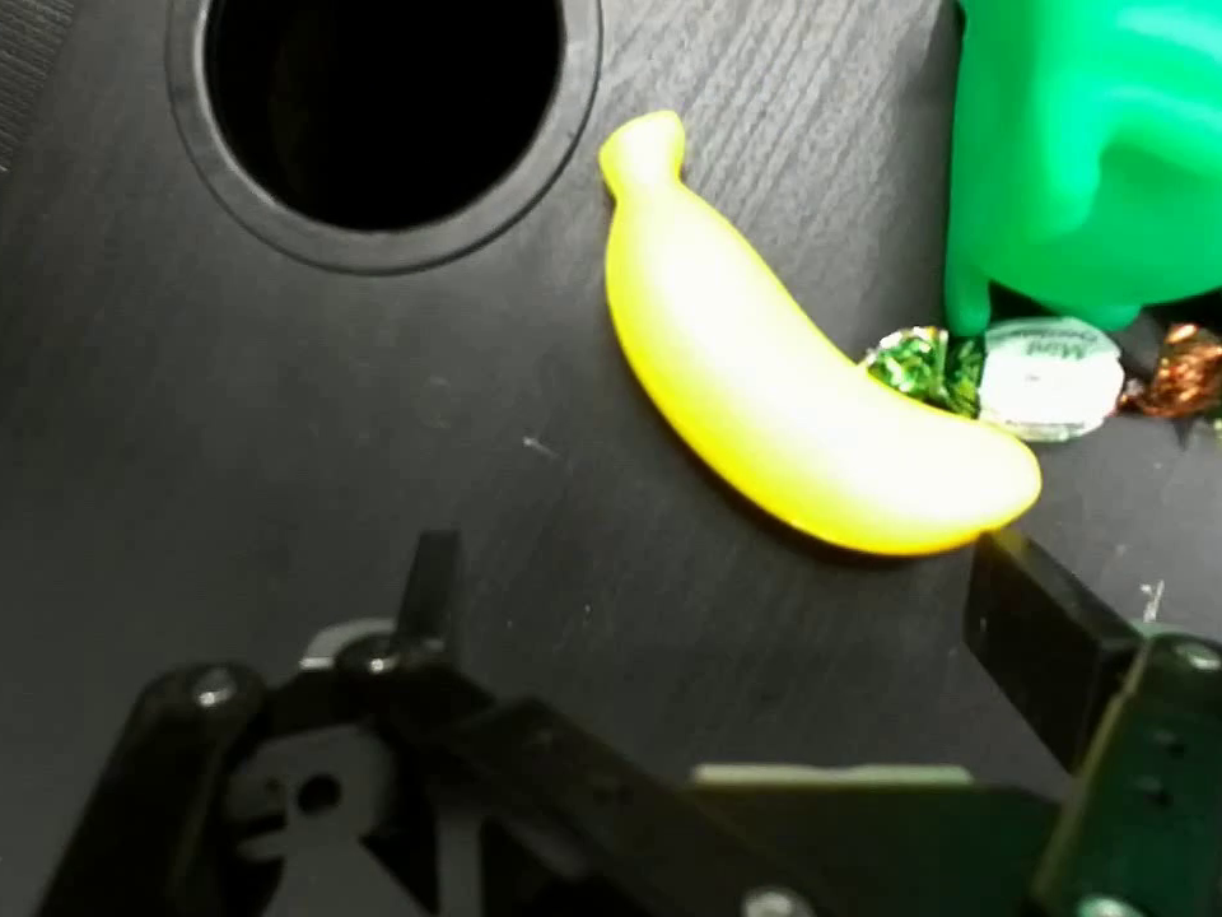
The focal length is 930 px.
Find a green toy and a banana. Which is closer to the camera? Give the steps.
Green toy: at (1151, 142), depth ≈ 11.9 cm
Banana: at (885, 475), depth ≈ 16.0 cm
Compare the depths: 11.9 < 16.0
Closer to the camera: green toy
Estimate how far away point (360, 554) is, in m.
0.192
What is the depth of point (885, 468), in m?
0.160
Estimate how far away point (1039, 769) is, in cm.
17.8
